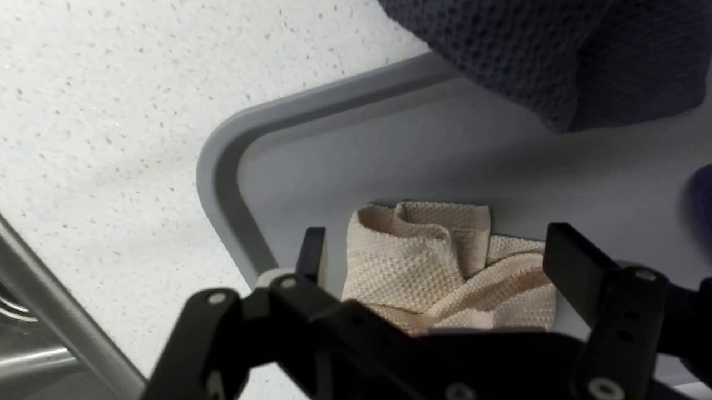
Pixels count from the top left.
camera-to-point <62, 124> distance:
246 millimetres
the grey tray located at <334, 161> camera depth:
249 millimetres
proximity winner point <85, 134> vs point <397, 74>:
point <397, 74>
depth reading for the beige towel located at <401, 266>:
243 millimetres
the grey tray located at <334, 161> distance from the beige towel located at <401, 266>:
75 millimetres
spatial distance point <686, 76> to point <458, 268>:
159 millimetres
line length point <85, 134> to point <397, 74>:
193 millimetres
farther object (point <686, 76> | point <99, 326>):
point <99, 326>
